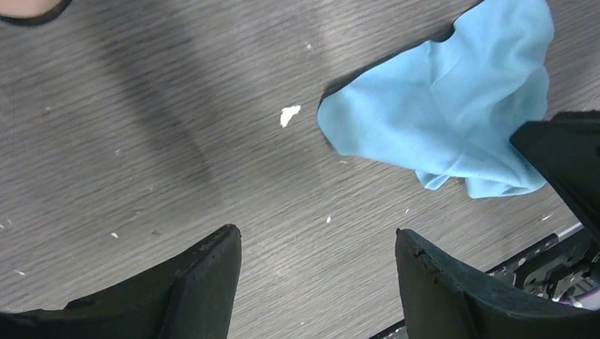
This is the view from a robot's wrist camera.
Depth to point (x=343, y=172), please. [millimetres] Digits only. 178
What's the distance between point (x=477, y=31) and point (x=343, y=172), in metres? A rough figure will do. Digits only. 0.09
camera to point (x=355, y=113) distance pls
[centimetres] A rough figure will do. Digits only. 15
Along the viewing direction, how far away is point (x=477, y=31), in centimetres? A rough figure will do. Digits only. 17
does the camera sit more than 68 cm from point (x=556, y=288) Nope.
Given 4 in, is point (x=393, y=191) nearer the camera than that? Nope.
